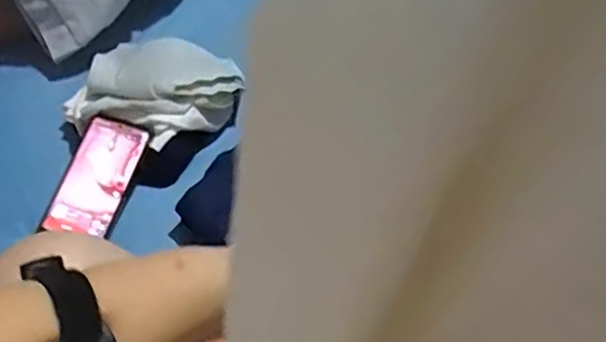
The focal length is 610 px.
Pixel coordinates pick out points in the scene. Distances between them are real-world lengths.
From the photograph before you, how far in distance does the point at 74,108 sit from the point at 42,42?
0.148m

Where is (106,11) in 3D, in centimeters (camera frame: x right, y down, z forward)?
(-25.6, -20.7, 80.1)

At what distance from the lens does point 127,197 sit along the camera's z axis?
693mm

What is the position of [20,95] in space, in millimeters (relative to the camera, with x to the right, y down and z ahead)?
(-381, -102, 831)

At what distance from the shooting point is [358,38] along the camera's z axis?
0.129m

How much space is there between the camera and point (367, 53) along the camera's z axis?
12.8 centimetres

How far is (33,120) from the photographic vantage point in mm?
847

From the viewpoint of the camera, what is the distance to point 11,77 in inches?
32.46

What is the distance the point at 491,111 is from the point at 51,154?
83.2 cm

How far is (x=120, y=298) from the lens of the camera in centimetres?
30.4

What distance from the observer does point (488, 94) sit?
13.1 cm

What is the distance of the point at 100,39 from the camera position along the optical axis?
0.821 m

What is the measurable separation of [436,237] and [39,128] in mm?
812

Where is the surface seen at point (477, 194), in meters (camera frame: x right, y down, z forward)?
(0.041, 0.006, 0.144)

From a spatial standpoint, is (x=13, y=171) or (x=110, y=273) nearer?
(x=110, y=273)

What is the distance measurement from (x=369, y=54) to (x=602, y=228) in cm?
7.5

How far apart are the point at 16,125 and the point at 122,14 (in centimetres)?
21.0

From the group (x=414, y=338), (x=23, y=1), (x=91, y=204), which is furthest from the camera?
(x=23, y=1)

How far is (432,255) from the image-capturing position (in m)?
0.153

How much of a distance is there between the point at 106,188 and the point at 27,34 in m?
0.262

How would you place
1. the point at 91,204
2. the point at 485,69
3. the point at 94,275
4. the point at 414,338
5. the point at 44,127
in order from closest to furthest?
the point at 485,69 < the point at 414,338 < the point at 94,275 < the point at 91,204 < the point at 44,127

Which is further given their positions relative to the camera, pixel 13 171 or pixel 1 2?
pixel 13 171

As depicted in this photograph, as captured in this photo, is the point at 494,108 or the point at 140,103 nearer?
the point at 494,108
